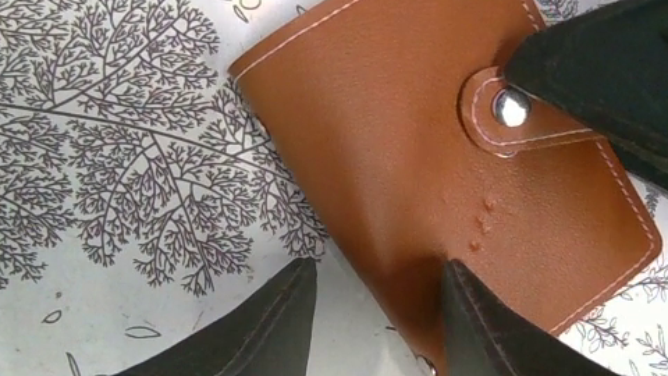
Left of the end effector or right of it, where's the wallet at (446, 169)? Going by the photo, right.
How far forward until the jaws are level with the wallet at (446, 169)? Roughly 2.1 centimeters ahead of the tips.
